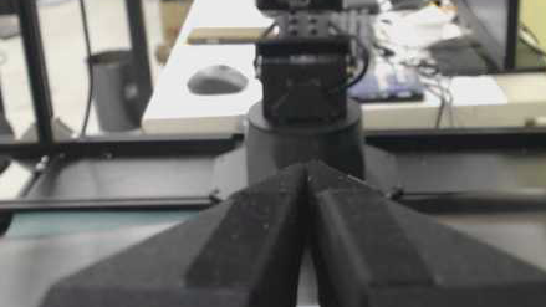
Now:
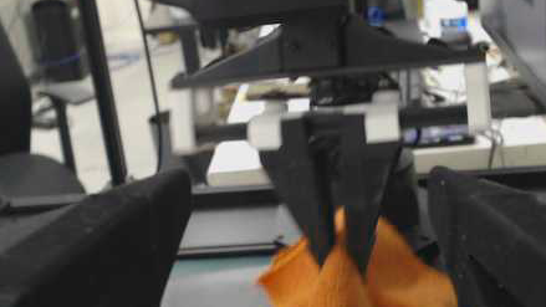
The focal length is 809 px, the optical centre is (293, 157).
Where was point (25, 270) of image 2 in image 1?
on the gripper
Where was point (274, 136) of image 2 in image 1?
moved
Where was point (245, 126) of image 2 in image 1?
moved
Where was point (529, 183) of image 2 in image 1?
[479, 145]
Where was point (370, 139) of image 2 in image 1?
moved
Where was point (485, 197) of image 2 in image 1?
on the gripper
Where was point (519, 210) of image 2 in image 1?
on the gripper
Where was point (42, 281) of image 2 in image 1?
on the gripper
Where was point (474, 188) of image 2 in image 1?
on the gripper
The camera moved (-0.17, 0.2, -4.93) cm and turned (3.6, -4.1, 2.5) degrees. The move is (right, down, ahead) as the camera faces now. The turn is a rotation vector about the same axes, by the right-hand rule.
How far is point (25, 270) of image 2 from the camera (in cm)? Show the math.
Same point in image 1: it moves with the camera, so can't triangulate
Depth ≈ 9.2 cm
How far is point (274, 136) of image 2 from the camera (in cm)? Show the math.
Same point in image 1: it moved, so can't triangulate
Depth ≈ 34.2 cm
